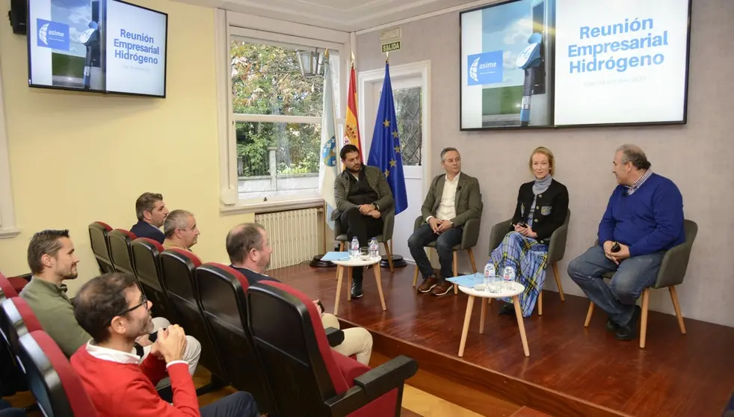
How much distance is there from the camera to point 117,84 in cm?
423

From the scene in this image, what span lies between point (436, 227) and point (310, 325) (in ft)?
9.24

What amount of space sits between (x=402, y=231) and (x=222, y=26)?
2.84 metres

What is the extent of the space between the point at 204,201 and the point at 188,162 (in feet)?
1.33

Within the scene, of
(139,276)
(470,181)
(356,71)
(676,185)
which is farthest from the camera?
(356,71)

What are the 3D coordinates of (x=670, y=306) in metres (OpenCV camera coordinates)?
(2.24, 0.72, 3.82)

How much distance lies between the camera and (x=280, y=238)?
5625mm

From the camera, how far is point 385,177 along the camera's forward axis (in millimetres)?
5074

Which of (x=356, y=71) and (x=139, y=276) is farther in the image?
(x=356, y=71)

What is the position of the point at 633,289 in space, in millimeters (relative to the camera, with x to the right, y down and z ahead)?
(1638, 499, 3168)

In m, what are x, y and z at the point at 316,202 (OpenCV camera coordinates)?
(-0.58, -0.07, 5.95)

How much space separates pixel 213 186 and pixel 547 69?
3271 mm

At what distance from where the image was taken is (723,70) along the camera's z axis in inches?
136

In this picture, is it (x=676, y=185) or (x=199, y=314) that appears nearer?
(x=199, y=314)

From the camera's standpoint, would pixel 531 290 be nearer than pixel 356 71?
Yes

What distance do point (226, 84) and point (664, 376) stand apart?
14.3 ft

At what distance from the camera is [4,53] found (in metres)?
3.83

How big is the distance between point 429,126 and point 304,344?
393cm

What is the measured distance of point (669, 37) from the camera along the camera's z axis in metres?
3.62

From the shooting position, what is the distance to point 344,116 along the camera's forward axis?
6.07m

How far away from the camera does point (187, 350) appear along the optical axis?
8.00 ft

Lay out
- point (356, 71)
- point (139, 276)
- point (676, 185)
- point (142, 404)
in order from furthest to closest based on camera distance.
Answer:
point (356, 71)
point (676, 185)
point (139, 276)
point (142, 404)

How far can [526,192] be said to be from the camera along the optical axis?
13.4ft
